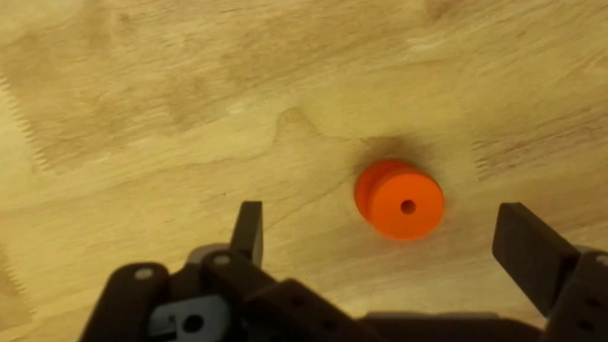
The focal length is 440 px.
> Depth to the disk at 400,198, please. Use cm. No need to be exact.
21 cm
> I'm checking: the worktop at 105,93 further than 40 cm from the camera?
no
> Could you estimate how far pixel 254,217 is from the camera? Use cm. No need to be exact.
14 cm
